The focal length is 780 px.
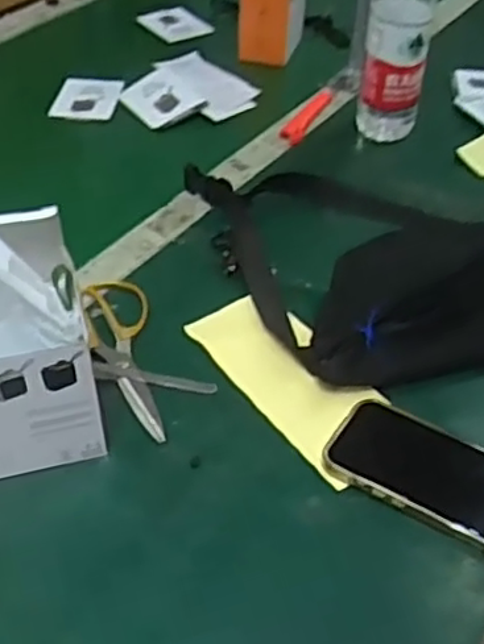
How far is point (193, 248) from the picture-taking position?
719mm

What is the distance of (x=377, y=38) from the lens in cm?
81.2

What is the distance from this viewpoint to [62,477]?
1.704 ft

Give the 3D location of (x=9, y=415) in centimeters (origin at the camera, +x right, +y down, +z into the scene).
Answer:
(-14.6, 5.9, 48.5)

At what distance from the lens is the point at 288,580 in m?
0.457

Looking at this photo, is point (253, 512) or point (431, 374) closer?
point (253, 512)

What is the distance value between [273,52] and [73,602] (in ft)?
2.489

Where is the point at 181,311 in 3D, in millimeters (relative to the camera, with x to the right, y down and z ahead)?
(-50, -8, 652)

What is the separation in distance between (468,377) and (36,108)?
58.7 centimetres

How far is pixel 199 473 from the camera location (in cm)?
52.7

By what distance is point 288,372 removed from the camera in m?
0.602

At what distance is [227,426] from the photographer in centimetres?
56.0

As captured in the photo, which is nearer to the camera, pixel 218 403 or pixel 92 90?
pixel 218 403

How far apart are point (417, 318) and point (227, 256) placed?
18.6 centimetres

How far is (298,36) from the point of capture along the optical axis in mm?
1053

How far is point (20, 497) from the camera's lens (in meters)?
0.502

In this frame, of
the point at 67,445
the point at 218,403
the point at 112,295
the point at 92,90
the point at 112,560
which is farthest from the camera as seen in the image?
the point at 92,90

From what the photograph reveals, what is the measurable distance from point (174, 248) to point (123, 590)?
1.155 feet

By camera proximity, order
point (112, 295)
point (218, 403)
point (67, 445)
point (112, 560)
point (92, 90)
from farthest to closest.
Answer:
point (92, 90), point (112, 295), point (218, 403), point (67, 445), point (112, 560)

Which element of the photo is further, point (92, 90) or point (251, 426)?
point (92, 90)

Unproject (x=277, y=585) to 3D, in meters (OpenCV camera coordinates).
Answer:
(0.021, 0.158, 0.452)

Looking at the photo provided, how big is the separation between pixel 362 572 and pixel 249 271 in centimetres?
29.7

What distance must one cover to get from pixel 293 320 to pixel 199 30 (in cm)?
59.4
